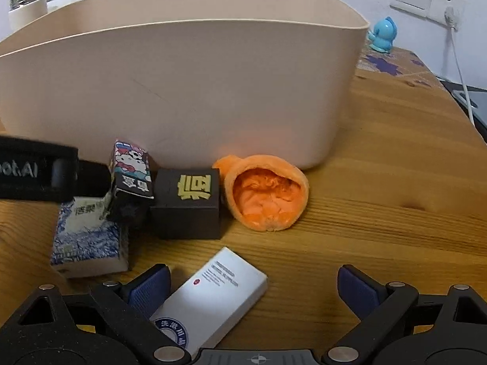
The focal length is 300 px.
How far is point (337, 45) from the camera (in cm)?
13.9
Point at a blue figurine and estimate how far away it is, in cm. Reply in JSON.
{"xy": [382, 35], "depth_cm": 44.7}
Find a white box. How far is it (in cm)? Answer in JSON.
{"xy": [213, 298], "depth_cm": 13.4}
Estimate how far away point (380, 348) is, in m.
0.062
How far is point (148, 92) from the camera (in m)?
0.154
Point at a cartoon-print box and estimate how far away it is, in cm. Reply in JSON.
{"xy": [128, 175], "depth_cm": 15.8}
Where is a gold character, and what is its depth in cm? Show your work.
Location: (199, 187)
Endpoints: (177, 187), (210, 187)
Size in the image = 210 - 177 = 33 px
True size ~ 1.9 cm
Depth = focal length * true size / size in the image = 300 * 1.9 / 33 = 17.3 cm
